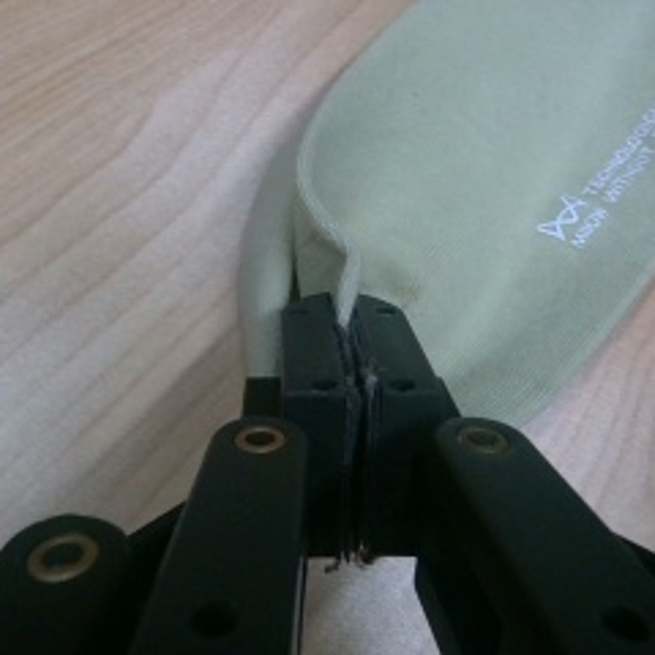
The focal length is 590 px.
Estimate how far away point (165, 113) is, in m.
0.13
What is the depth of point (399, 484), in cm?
7.9
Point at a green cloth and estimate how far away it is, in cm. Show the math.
Position in the image: (487, 189)
Edges: (377, 42), (654, 271)
Size in the image = √((654 - 377)² + (271 - 42)²) = 359 px
Physical size ≈ 7.5 cm
Distance = focal length × physical size / size in the image = 590 × 7.5 / 359 = 12.3 cm
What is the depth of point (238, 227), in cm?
12.1
